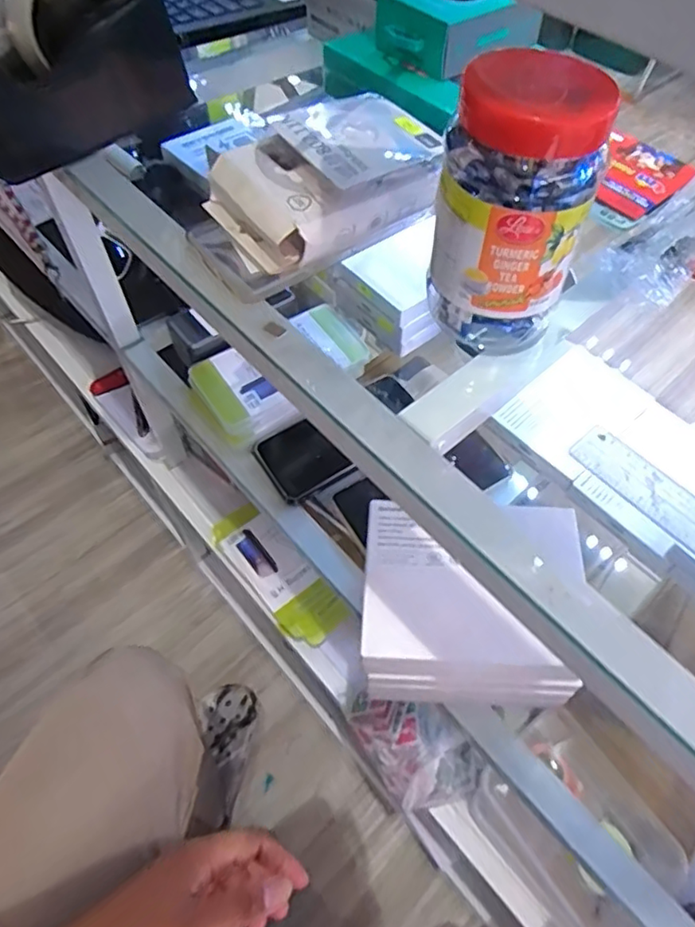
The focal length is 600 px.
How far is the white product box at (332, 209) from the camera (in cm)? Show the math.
Opposite edges: (200, 254), (429, 130)
Physical size: about 16.6 cm
Size in pixels = sqrt((429 - 200)^2 + (254 - 130)^2) = 260 px
Distance from the camera = focal length * physical size / size in pixels = 600 * 16.6 / 260 = 38.3 cm
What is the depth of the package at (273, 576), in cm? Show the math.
Opposite edges: (225, 518), (329, 635)
Physical size: about 19.3 cm
Size in pixels = sqrt((329 - 225)^2 + (635 - 518)^2) = 157 px
Distance from the camera = focal length * physical size / size in pixels = 600 * 19.3 / 157 = 73.8 cm
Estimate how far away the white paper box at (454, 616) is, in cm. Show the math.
Opposite edges: (365, 583), (584, 583)
Physical size: about 16.0 cm
Size in pixels = 584 - 365 = 219 px
Distance from the camera = focal length * physical size / size in pixels = 600 * 16.0 / 219 = 43.8 cm
